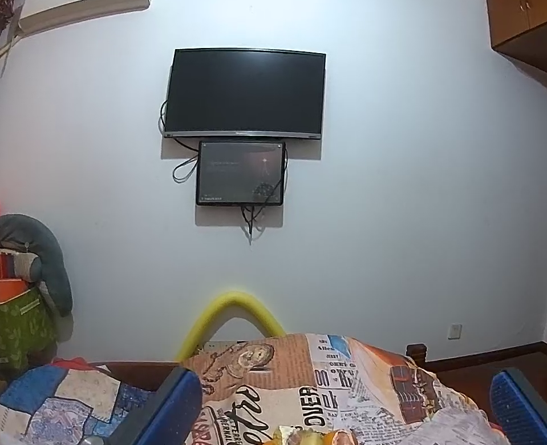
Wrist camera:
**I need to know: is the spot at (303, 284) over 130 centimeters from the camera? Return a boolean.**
True

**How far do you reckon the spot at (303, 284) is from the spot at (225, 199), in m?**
0.56 meters.

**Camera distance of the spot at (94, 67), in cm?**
156 centimeters.

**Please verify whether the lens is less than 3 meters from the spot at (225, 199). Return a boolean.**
True

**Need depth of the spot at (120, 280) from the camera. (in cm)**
162 centimeters.

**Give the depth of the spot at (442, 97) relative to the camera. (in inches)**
67 inches.

